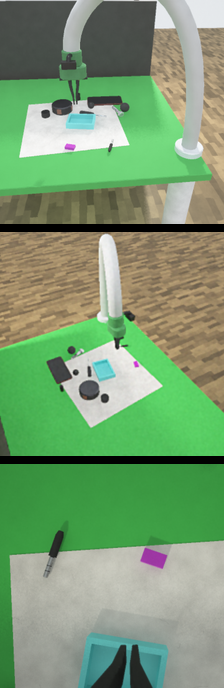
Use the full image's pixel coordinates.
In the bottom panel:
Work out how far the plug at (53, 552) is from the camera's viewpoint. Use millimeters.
272 mm
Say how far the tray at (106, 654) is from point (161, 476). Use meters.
0.26 m
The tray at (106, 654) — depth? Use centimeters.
26 cm
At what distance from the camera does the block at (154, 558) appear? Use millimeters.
250 mm
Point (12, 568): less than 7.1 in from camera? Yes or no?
No
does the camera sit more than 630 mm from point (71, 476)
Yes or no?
No
